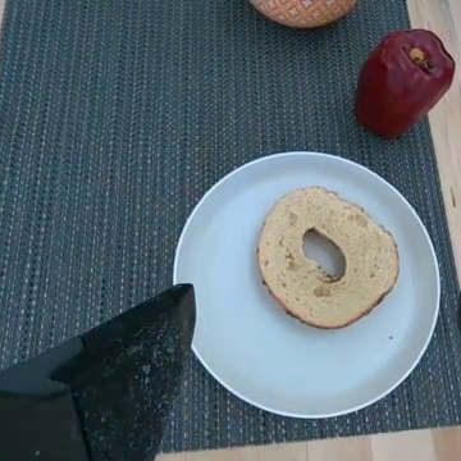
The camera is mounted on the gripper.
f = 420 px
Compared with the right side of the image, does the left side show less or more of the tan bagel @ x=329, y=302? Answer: less
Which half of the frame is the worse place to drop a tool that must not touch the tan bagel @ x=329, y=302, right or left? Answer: right
